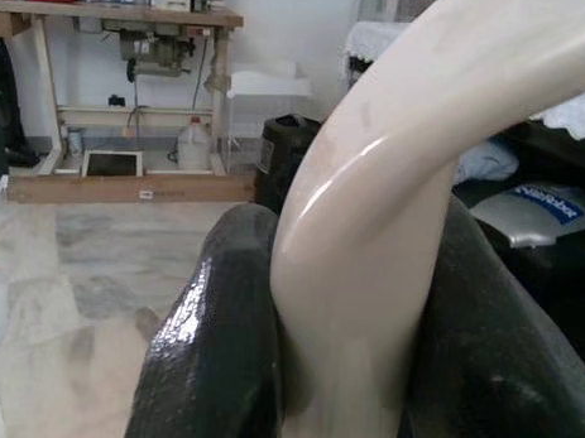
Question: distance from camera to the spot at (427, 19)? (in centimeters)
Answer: 6.8

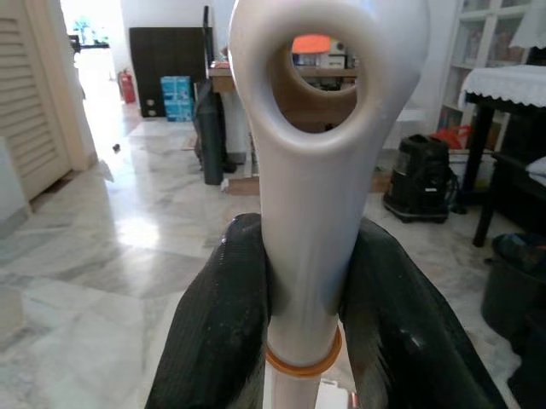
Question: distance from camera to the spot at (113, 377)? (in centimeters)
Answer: 94.2

